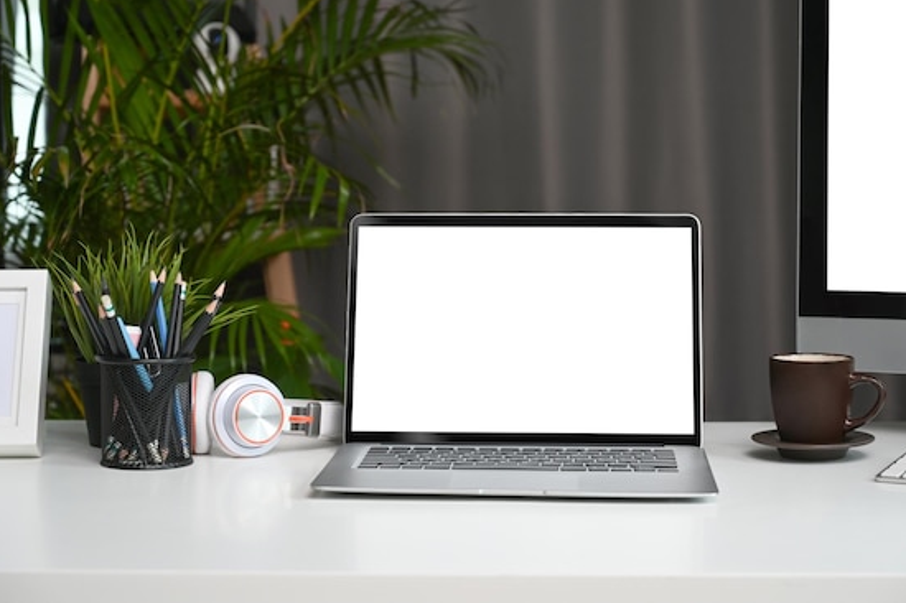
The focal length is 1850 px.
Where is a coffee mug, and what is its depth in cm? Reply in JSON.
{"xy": [817, 396], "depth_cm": 163.5}
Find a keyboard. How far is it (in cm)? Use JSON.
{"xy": [518, 458], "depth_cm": 158.6}
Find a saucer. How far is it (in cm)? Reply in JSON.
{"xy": [812, 447], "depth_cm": 162.1}
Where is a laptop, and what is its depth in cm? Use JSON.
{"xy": [523, 358], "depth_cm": 167.5}
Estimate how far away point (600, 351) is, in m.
1.670
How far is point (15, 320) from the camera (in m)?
1.700
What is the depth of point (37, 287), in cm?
170.6
